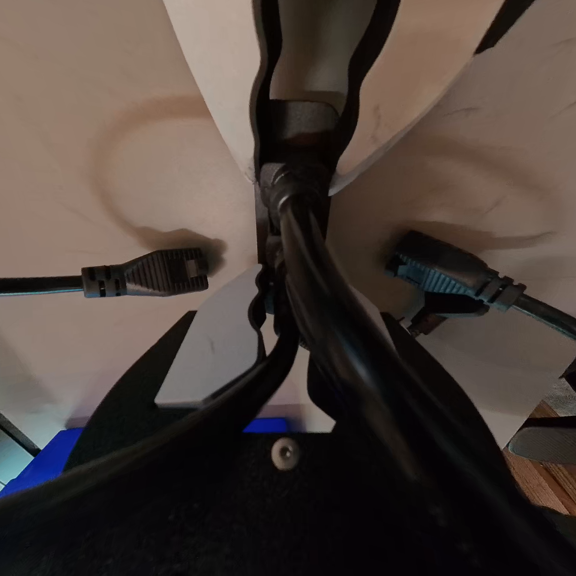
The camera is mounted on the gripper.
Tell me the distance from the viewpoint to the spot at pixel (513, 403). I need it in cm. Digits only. 25.2
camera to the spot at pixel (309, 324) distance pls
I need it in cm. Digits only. 6.6
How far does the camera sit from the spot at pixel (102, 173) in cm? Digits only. 14.4
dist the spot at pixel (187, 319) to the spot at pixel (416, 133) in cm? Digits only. 15.0
